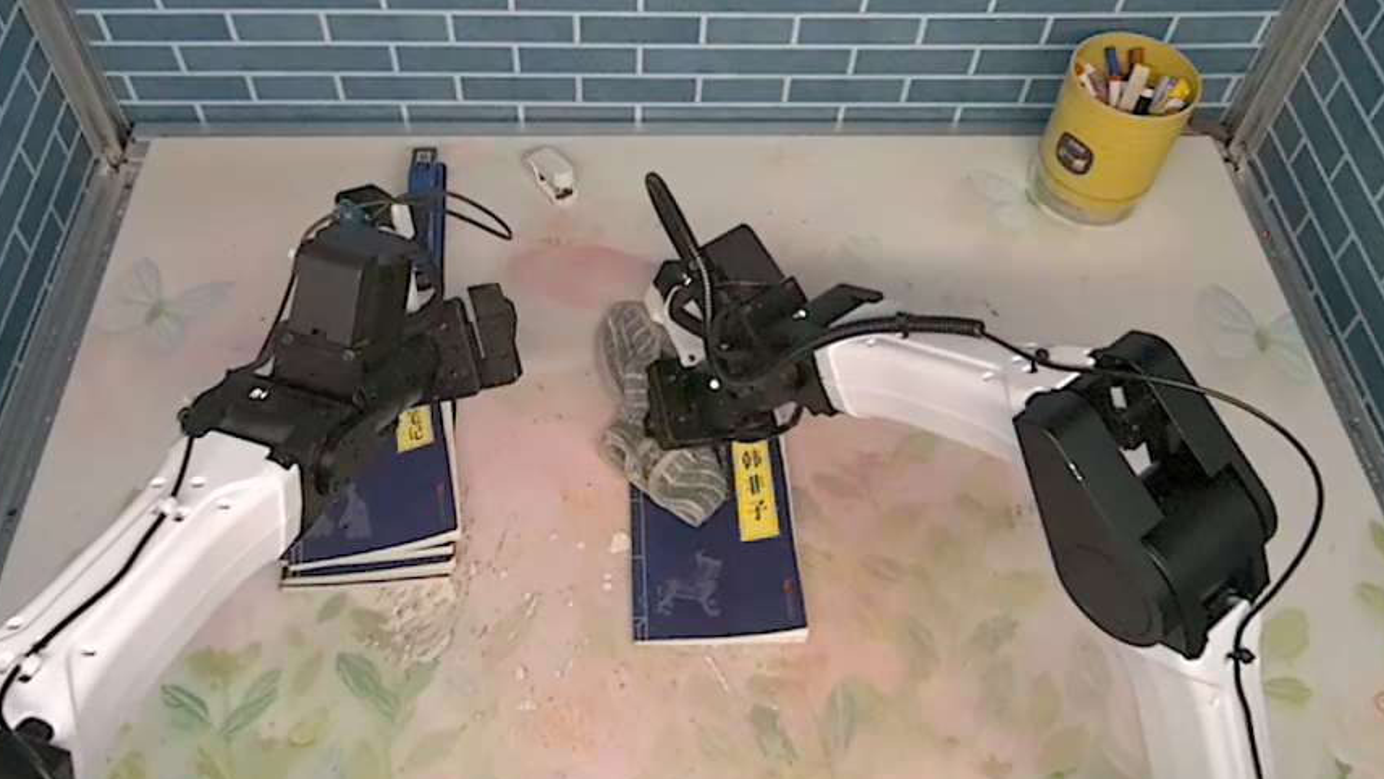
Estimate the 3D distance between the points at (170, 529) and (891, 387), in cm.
38.8
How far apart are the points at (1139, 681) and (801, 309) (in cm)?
28.9
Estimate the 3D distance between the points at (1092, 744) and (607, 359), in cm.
47.1
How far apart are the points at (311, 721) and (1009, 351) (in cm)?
56.7
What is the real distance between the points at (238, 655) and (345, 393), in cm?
35.7
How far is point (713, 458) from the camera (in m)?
0.967
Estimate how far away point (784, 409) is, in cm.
77.5
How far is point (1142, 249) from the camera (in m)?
1.151
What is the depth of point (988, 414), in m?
0.608
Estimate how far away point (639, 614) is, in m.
0.900
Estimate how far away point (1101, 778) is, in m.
0.838
